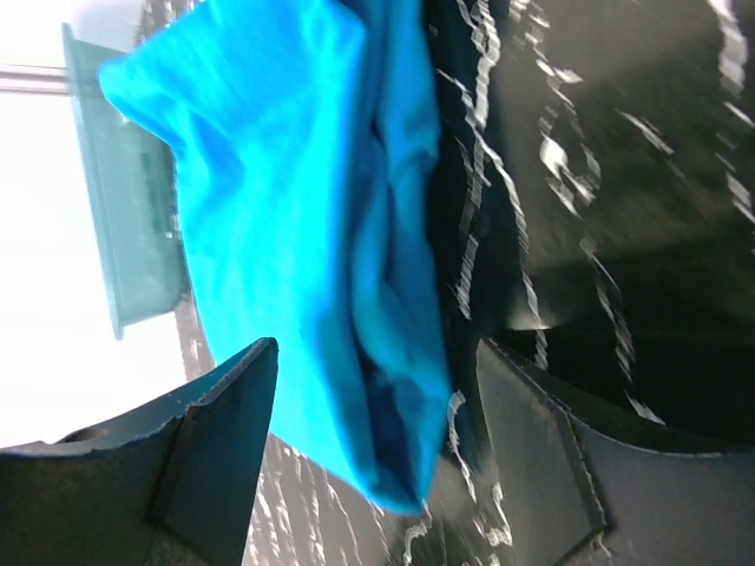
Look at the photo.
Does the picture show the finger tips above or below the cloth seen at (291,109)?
Below.

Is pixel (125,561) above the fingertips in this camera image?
No.

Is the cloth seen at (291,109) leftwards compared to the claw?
yes

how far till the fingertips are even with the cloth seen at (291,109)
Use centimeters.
Roughly 7.0 centimeters.

